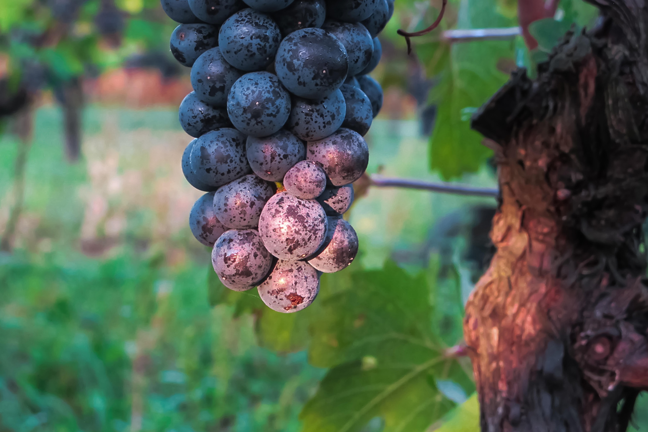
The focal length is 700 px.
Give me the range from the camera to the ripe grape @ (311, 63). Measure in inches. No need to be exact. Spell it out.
Six inches

